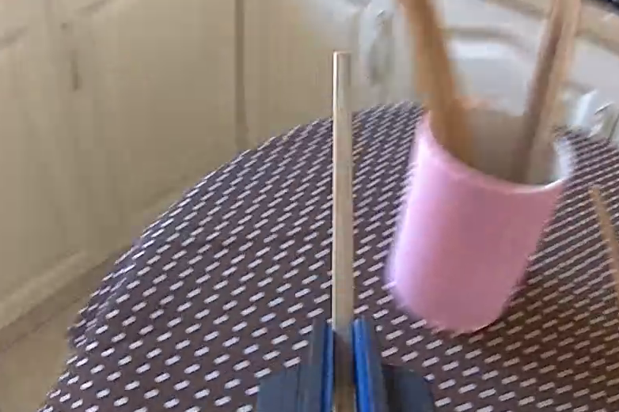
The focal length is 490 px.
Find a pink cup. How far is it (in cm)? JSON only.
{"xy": [467, 232], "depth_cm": 22.7}
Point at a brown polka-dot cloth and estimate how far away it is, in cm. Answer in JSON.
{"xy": [212, 304], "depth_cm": 27.8}
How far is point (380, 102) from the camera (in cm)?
89.5
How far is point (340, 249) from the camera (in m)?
0.14
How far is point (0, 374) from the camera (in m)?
0.83
